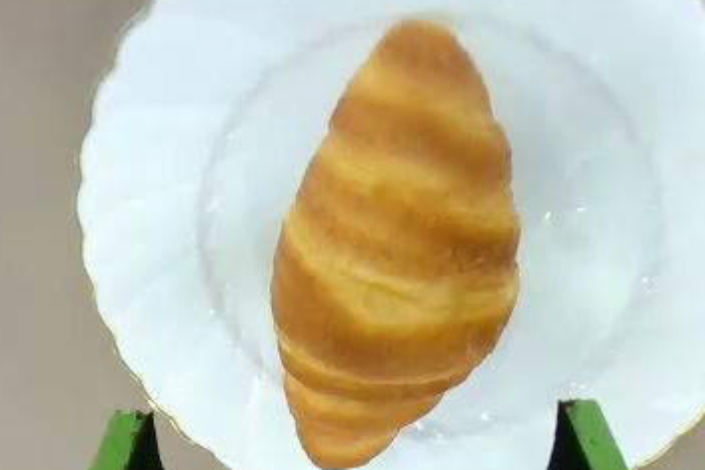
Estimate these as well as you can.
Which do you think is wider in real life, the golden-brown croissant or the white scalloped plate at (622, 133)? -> the white scalloped plate
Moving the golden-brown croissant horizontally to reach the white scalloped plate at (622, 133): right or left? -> right
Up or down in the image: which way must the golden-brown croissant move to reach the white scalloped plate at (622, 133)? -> up
